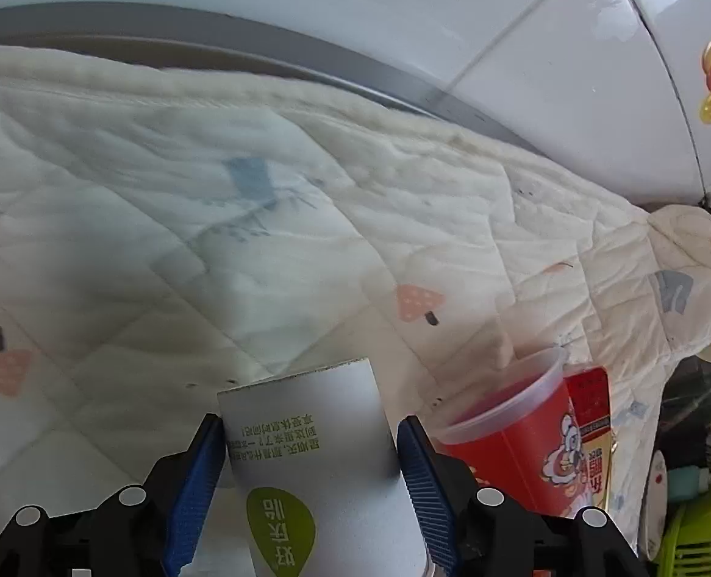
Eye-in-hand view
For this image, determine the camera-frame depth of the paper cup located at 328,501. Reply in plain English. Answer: The distance from the camera to the paper cup located at 328,501 is 9.0 centimetres.
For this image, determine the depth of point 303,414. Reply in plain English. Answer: The distance from the camera to point 303,414 is 9.7 centimetres.
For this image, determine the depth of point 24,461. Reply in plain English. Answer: The distance from the camera to point 24,461 is 9.5 centimetres.
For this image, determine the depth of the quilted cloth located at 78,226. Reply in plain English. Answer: The distance from the camera to the quilted cloth located at 78,226 is 11.6 centimetres.
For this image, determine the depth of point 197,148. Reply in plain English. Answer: The distance from the camera to point 197,148 is 10.0 centimetres.
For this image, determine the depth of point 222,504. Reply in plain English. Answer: The distance from the camera to point 222,504 is 13.6 centimetres.
